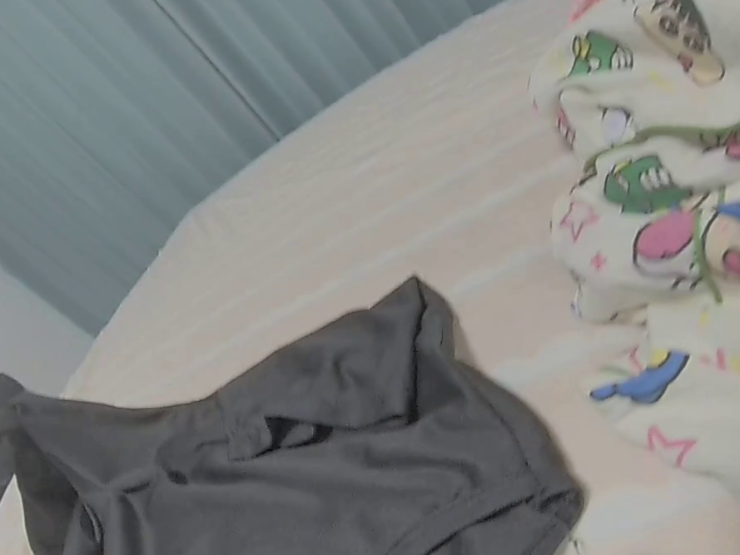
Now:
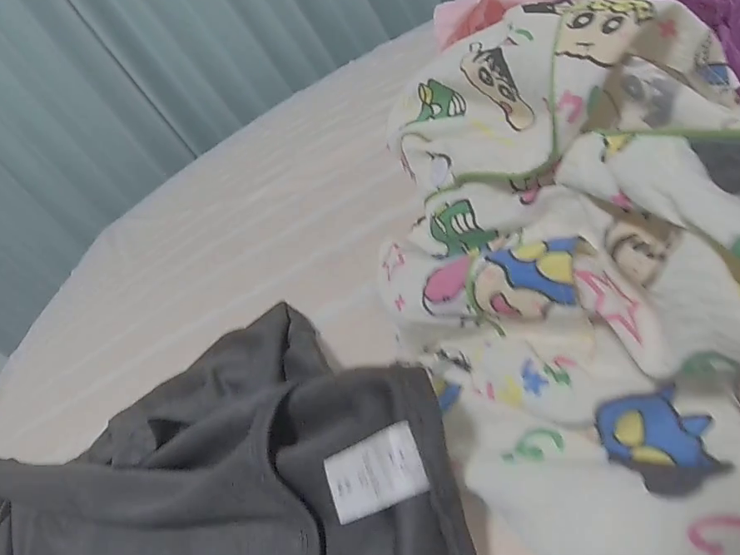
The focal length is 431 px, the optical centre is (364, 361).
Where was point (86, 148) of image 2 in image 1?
[169, 132]
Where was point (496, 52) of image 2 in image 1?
[684, 1]
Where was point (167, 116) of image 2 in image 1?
[249, 98]
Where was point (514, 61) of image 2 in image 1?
[707, 10]
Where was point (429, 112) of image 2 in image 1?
[585, 67]
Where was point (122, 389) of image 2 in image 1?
[232, 363]
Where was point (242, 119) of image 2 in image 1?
[326, 99]
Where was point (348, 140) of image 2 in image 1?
[459, 108]
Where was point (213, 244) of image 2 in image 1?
[320, 216]
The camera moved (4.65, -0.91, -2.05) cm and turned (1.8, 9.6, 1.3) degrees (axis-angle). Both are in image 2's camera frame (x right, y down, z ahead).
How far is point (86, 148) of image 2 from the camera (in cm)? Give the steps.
Match in image 1: (169, 132)
Lens distortion: too large to triangulate
Depth ≈ 133.0 cm
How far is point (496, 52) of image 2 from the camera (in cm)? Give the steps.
Match in image 1: (684, 1)
Lens distortion: too large to triangulate
Depth ≈ 15.9 cm
